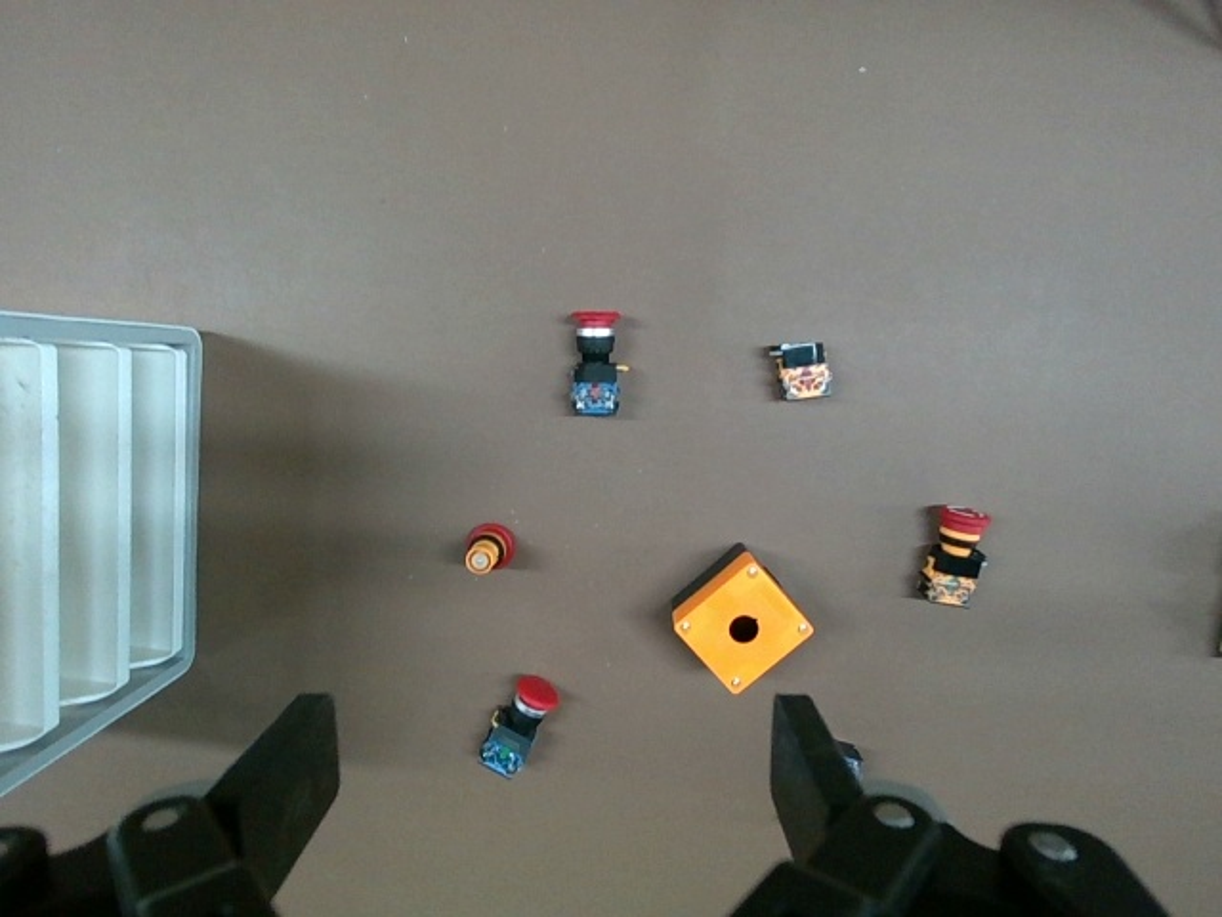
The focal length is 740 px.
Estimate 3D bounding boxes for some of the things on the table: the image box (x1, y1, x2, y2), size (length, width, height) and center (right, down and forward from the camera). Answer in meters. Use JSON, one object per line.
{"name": "small toy figure", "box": [466, 522, 516, 575], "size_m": [0.035, 0.029, 0.045], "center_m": [-0.096, 0.068, 0.580]}
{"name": "small toy figure", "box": [918, 506, 991, 608], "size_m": [0.075, 0.039, 0.028], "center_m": [0.269, 0.075, 0.577]}
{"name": "small toy figure", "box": [479, 674, 559, 778], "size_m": [0.081, 0.039, 0.029], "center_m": [-0.077, 0.217, 0.607]}

